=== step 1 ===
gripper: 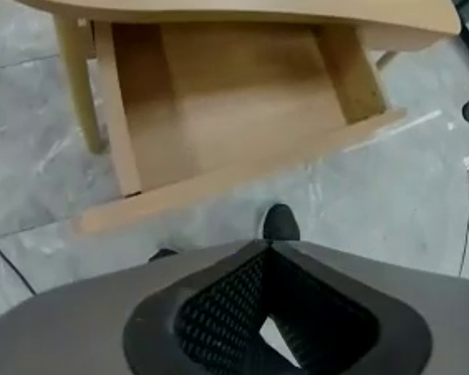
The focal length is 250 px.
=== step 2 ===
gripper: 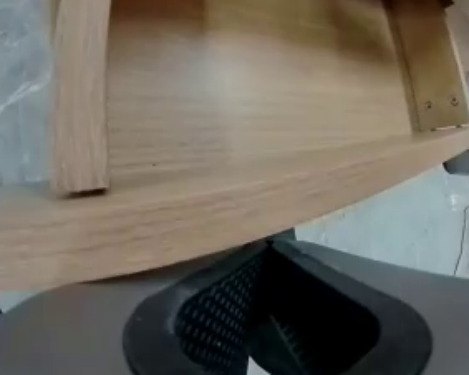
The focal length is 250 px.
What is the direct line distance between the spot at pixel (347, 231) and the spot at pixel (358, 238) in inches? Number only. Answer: 2.2
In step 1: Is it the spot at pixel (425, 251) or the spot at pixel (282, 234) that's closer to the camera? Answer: spot at pixel (282, 234)
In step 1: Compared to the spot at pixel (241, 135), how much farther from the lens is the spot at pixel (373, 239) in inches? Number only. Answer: 19.7
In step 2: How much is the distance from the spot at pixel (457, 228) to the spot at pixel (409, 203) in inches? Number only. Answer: 20.5
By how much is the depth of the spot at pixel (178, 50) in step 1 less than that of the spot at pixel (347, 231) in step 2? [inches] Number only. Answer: 15.9
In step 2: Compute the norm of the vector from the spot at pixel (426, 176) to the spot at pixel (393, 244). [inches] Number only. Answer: 15.3
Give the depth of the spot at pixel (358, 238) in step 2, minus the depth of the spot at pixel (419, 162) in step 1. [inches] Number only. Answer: -9.3
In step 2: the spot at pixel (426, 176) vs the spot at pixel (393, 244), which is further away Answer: spot at pixel (426, 176)
